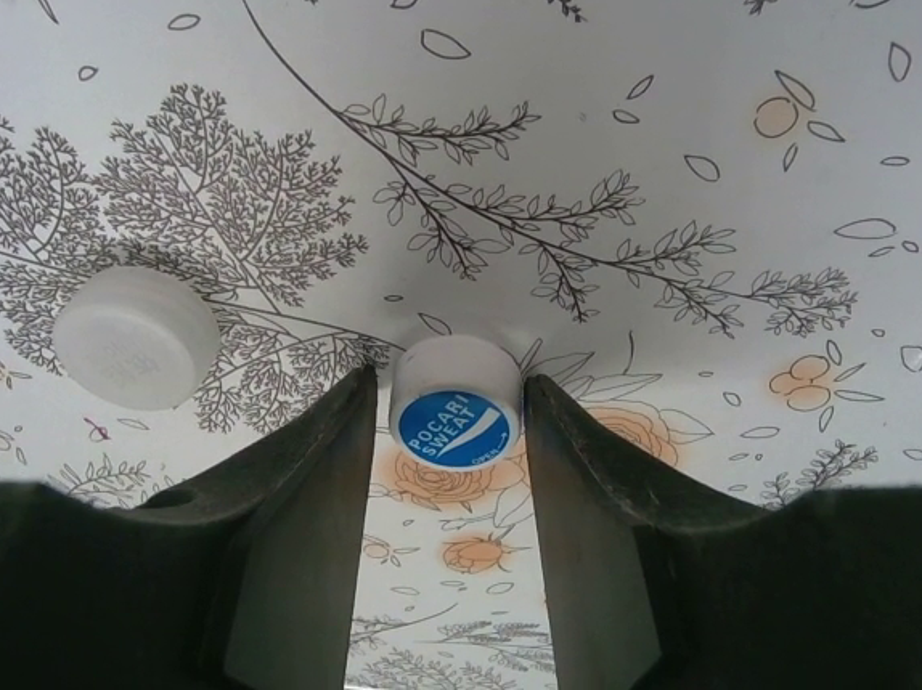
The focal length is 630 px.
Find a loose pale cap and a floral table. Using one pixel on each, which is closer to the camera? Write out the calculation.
Loose pale cap: pixel (137, 337), depth ≈ 12.9 cm
Floral table: pixel (662, 81), depth ≈ 10.7 cm
Depths: 10.7 < 12.9
Answer: floral table
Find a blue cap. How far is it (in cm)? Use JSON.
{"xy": [453, 426], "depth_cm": 13.6}
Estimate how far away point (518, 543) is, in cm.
18.7
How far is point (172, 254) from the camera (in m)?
0.13
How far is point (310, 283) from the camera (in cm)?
13.5
